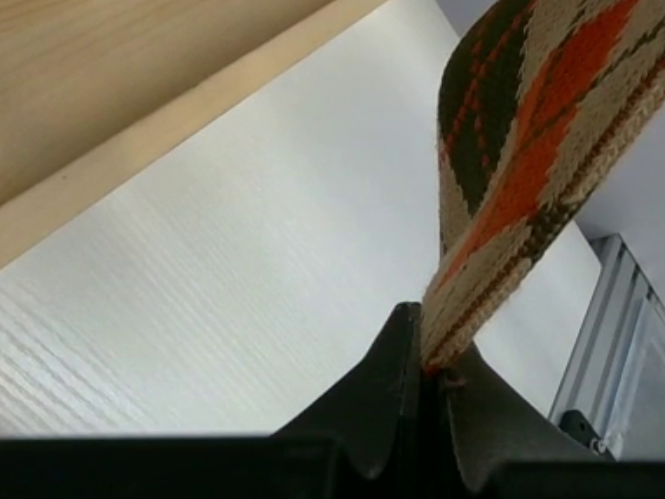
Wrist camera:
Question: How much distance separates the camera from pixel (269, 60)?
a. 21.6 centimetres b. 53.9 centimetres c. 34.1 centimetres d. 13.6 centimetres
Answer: c.

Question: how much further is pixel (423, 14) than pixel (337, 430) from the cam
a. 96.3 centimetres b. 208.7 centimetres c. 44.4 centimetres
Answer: c.

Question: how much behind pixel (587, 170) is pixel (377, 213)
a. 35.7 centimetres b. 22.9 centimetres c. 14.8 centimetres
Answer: a.

